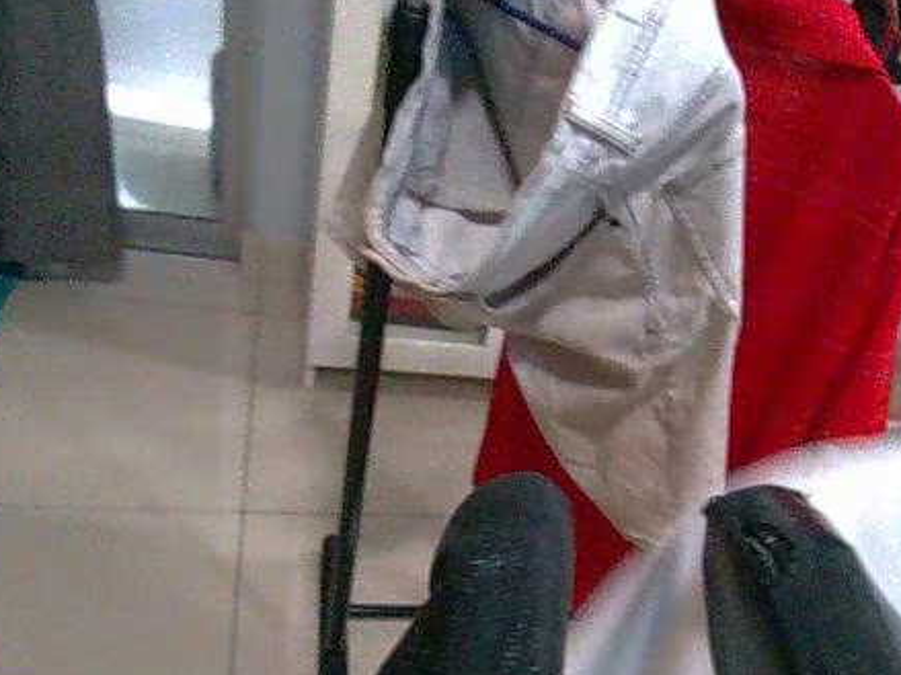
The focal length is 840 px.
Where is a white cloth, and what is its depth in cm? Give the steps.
Location: (590, 239)
Opposite edges: (362, 253), (739, 253)
Span in pixels = 739 - 362 = 377 px
Real span ≈ 27.3 cm
Distance from the camera = focal length × real span / span in pixels = 840 × 27.3 / 377 = 60.8 cm
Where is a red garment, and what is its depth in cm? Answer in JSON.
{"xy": [836, 150], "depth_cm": 61.3}
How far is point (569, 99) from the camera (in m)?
0.506
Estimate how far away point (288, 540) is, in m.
1.155
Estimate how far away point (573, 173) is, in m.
0.542
